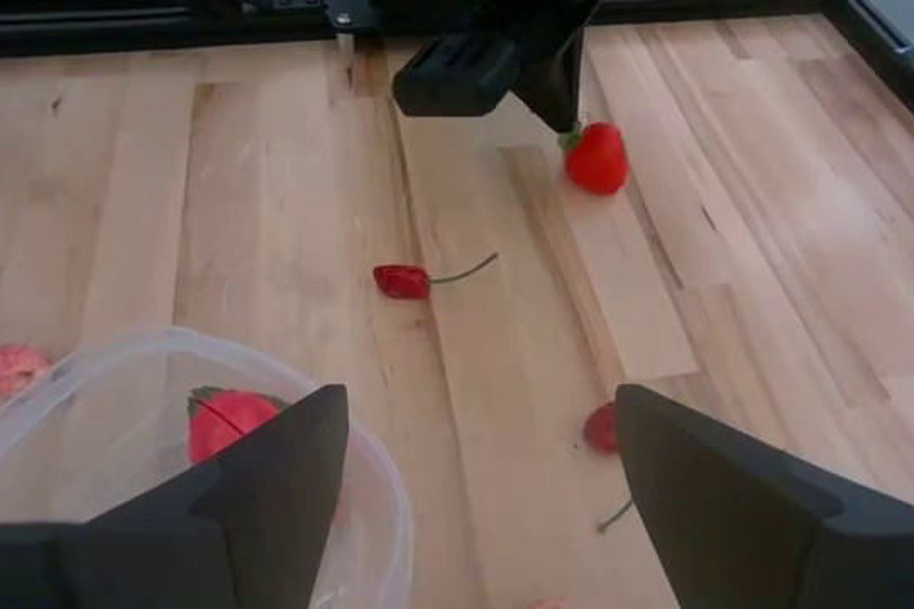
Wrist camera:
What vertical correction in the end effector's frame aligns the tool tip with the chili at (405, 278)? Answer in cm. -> You'd move 3.4 cm down.
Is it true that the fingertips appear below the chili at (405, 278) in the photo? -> Yes.
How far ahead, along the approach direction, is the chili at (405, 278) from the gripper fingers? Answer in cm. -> 18.7 cm or so.
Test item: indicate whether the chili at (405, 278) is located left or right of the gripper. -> Left, as far as I can tell.
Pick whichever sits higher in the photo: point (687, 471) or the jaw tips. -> The jaw tips are higher in the photo.
